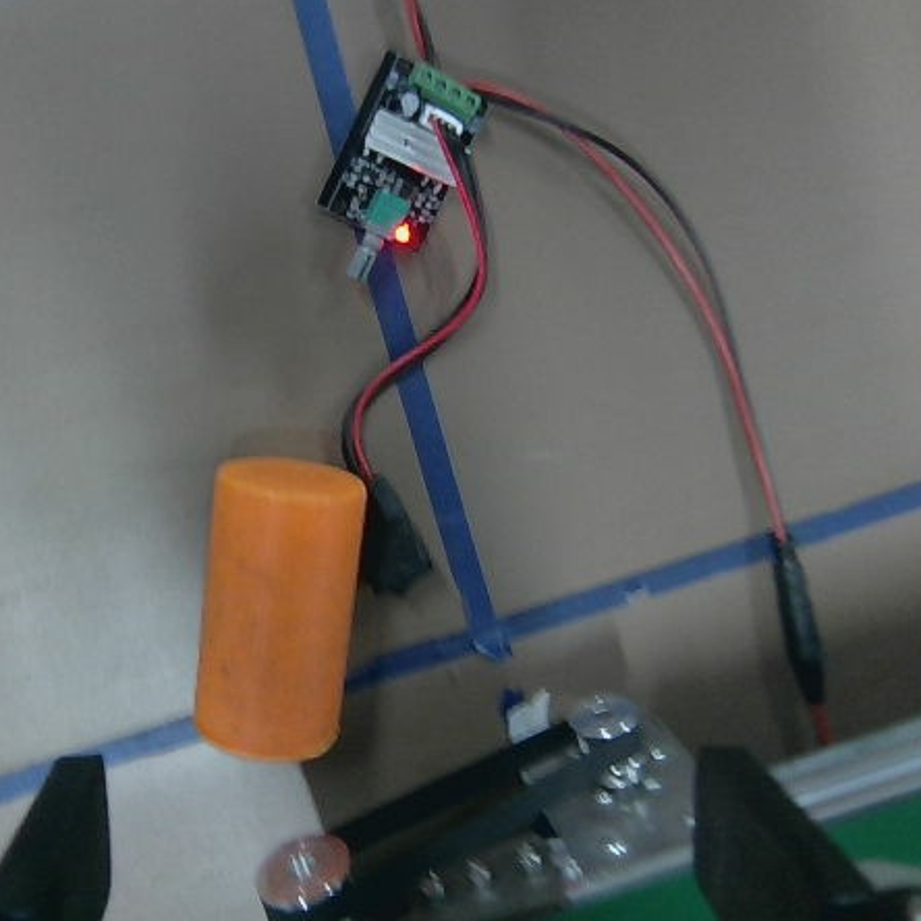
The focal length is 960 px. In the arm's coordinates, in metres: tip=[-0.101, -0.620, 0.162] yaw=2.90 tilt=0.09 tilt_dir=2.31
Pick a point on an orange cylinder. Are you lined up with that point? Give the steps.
Orange cylinder: at (287, 517)
Where the gripper would land: (333, 558)
Offset right in the picture ≈ -0.014 m
Offset up in the picture ≈ 0.013 m
Picture right, in the arm's axes = (cos(yaw), sin(yaw)) = (cos(2.90), sin(2.90)) = (-0.971, 0.239)
Picture up, in the arm's axes = (-sin(yaw), cos(yaw)) = (-0.239, -0.971)
Move = offset right × picture right + offset up × picture up = -0.014 × (-0.971, 0.239) + 0.013 × (-0.239, -0.971) = (0.010, -0.016) m
Goal = tip + move = (-0.101, -0.620) + (0.010, -0.016) = (-0.091, -0.636) m
Length of the move = √(0.010² + (-0.016)²) = 0.019 m
Lined up (within 0.02 m)? 0.019 < 0.02, so yes
